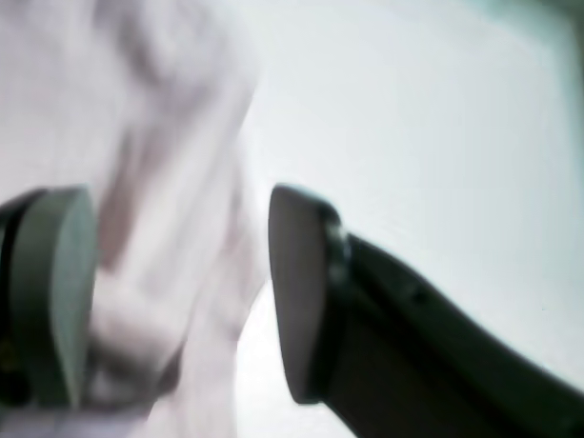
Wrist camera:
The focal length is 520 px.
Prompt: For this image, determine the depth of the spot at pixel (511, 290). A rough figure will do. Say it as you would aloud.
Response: Thirty-eight centimetres

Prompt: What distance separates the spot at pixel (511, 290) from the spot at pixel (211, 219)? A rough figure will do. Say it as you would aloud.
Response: Twenty-three centimetres

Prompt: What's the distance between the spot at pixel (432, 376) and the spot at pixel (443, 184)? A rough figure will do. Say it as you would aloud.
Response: Thirty-two centimetres

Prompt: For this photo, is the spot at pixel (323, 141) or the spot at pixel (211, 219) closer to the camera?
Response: The spot at pixel (211, 219)

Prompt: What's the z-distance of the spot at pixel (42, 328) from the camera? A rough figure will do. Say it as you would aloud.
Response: Eight centimetres

